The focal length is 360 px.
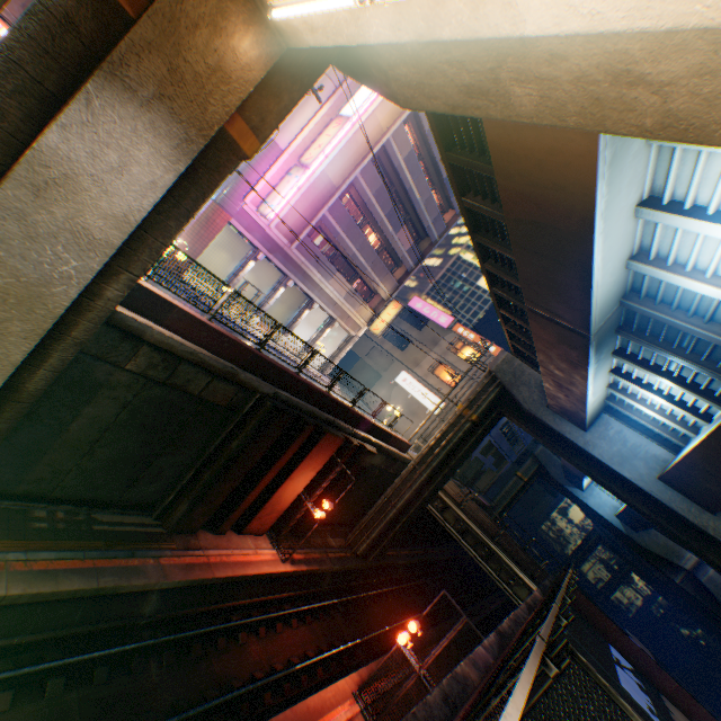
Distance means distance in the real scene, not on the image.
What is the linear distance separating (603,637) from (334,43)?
28.5 metres

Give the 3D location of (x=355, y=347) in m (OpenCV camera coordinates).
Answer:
(-0.61, -1.57, 43.62)

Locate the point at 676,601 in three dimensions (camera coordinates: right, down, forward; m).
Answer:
(53.22, 40.51, 60.72)

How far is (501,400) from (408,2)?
2117cm

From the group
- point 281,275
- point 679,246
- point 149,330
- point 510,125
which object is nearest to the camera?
point 510,125

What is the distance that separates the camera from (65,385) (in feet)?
30.4

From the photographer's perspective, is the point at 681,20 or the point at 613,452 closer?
the point at 681,20

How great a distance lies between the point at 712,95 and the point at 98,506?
15937 mm

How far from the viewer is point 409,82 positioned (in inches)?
222

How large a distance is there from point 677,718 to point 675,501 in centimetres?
994

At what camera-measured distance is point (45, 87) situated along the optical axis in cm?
496

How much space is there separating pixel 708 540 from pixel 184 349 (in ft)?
73.2

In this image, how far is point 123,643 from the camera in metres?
10.2

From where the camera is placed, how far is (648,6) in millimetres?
2498

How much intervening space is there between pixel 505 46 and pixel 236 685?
1651 cm

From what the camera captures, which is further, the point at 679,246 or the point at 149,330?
the point at 149,330

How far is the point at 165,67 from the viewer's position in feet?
17.4

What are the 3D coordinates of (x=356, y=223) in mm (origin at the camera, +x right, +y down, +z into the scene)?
(-293, -10186, 26828)

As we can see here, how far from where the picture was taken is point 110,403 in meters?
10.2

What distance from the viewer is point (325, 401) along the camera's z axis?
1620 centimetres

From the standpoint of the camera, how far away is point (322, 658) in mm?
14750

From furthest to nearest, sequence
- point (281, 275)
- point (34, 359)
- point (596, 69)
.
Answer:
point (281, 275) > point (34, 359) > point (596, 69)

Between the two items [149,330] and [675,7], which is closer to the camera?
[675,7]
